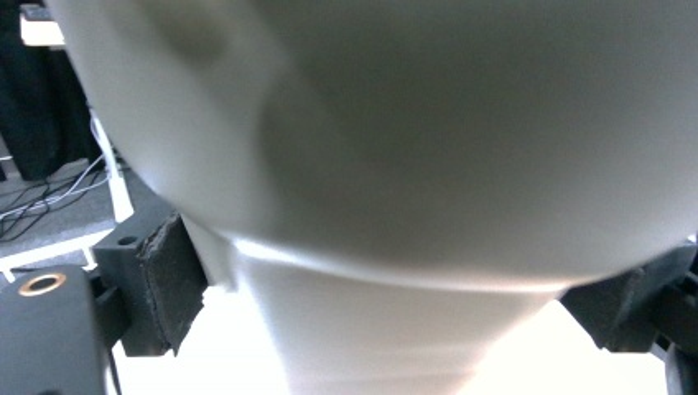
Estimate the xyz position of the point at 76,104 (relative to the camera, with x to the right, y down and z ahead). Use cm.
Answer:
(-120.4, -41.3, 156.4)

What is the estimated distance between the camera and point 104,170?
5.649ft

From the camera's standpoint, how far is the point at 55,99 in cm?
152.2

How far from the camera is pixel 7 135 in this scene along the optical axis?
1.45 m

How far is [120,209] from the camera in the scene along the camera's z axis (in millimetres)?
1461

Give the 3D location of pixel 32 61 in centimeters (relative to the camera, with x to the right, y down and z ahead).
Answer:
(-124.7, -53.6, 139.6)

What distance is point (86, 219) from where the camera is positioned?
1464mm

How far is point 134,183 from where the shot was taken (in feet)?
5.26

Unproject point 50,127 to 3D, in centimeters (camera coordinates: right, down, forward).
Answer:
(-129.0, -30.4, 152.8)

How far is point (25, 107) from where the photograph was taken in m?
1.44

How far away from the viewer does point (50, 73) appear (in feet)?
4.82

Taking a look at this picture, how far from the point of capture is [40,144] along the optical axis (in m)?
1.53

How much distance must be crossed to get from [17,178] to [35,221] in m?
0.36
